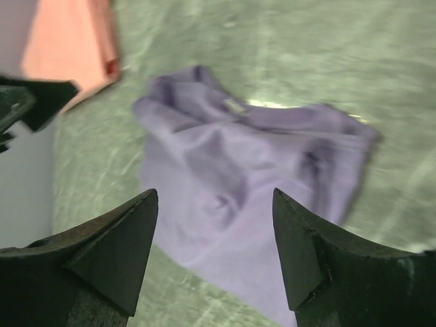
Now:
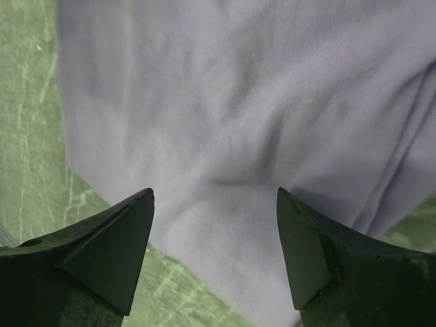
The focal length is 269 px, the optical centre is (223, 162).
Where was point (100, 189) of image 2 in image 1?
[161, 240]
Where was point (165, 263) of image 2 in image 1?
[206, 298]
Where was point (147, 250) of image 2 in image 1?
[192, 287]
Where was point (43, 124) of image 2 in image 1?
[120, 189]
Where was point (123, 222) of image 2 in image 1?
on the gripper
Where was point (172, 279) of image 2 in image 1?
[210, 312]
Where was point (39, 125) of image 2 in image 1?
[116, 189]
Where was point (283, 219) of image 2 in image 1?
on the gripper
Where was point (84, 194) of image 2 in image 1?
hidden
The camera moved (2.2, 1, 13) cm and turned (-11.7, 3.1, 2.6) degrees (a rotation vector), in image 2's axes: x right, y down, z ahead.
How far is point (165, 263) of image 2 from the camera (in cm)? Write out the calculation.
In image 1: (206, 298)
Lens distortion: small
Corrected for the turn = (206, 298) rotated by (11.7, -3.1, -2.6) degrees = (198, 236)
Shift in x = 198 - 165 = 33 px
Pixels from centre = 198 - 223 = -25 px
Depth = (focal length * move right - pixels from centre * move ahead) / shift = (269 * 2.2 - (-25) * 13) / 33 = (591.8 - (-325)) / 33 = 916.8 / 33 = 27.8 cm
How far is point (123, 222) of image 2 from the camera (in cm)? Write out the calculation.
In image 1: it moves with the camera, so can't triangulate
Depth ~ 10.4 cm
